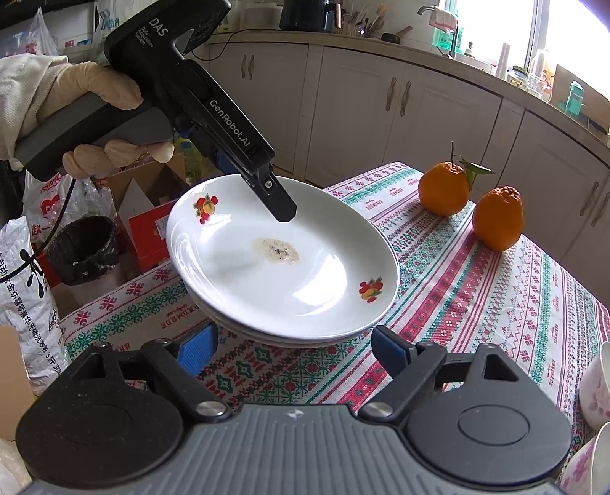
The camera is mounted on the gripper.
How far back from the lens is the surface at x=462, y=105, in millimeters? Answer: I'd estimate 738mm.
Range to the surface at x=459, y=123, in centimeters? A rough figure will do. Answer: The surface at x=459, y=123 sits about 78cm away.
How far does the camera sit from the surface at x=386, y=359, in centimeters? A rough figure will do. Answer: Its depth is about 11cm.
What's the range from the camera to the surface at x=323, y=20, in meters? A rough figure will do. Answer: The depth is 0.93m.
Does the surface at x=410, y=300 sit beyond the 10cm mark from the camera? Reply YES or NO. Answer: YES
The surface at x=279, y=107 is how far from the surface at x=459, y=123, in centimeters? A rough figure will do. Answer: Roughly 86cm in a straight line.
